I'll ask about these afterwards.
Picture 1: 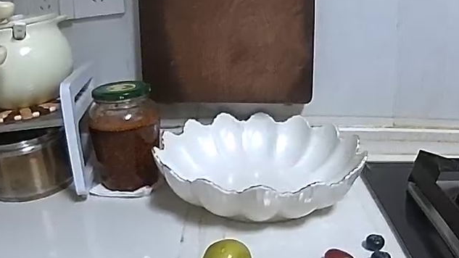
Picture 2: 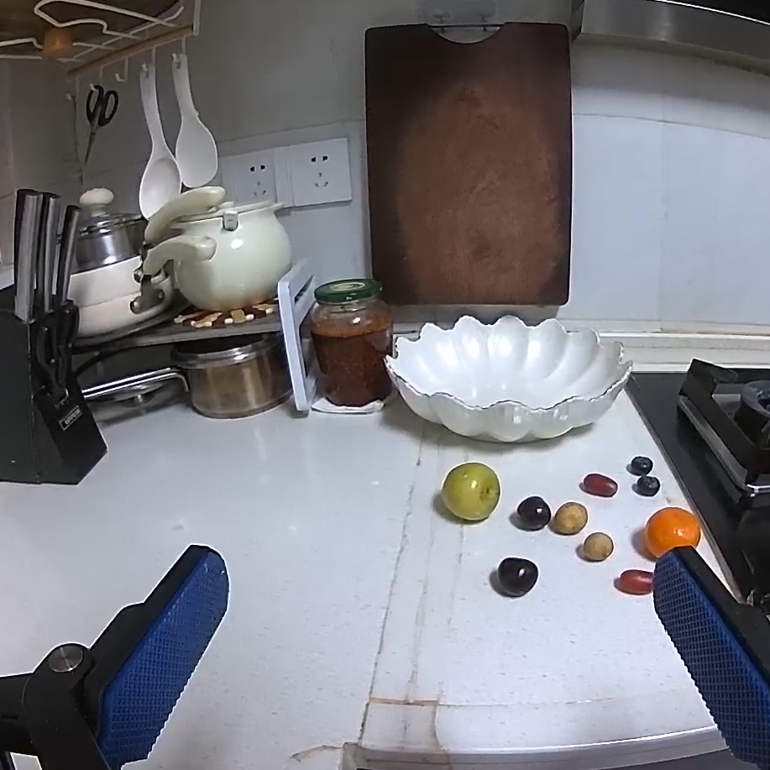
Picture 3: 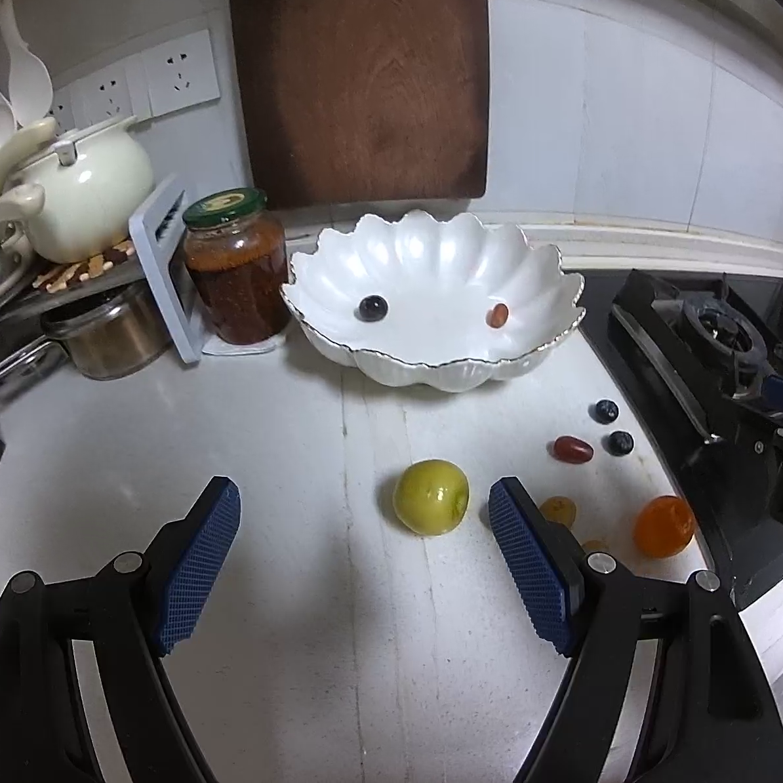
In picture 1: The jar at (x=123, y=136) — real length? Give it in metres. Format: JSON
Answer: {"result_m": 0.152}
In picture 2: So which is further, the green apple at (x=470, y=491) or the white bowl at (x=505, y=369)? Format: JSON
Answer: {"result": "white bowl"}
